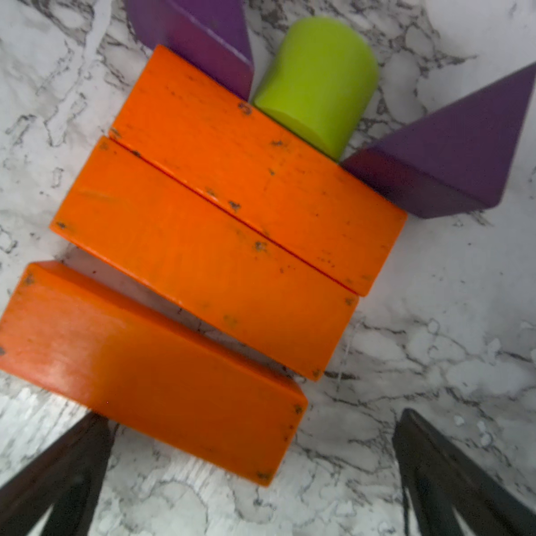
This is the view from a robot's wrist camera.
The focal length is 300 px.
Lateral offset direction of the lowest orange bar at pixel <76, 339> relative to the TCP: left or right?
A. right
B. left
B
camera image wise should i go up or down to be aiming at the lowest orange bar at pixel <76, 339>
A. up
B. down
A
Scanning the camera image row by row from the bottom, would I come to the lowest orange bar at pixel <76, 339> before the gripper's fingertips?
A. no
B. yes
A
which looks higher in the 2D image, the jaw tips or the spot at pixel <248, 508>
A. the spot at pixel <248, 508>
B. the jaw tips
B
